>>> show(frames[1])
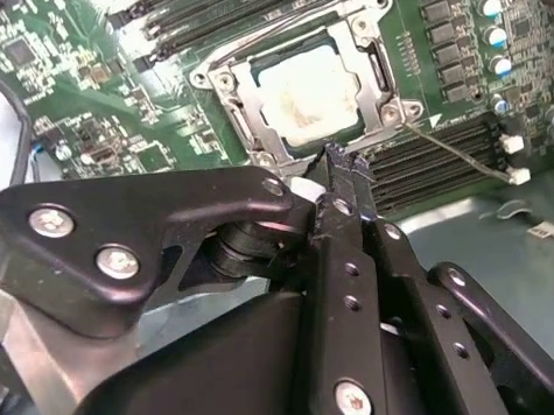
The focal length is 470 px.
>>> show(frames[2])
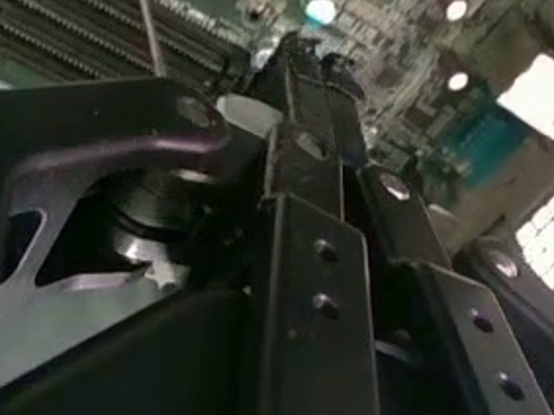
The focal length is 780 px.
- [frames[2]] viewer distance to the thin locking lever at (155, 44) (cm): 21.2
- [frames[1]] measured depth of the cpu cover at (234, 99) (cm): 23.1
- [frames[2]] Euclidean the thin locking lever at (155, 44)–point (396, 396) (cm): 14.8
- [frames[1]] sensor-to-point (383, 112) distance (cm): 22.8
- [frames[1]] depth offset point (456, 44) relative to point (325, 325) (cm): 13.5
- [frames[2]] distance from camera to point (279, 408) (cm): 6.8
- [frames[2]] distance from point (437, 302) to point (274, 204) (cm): 2.3
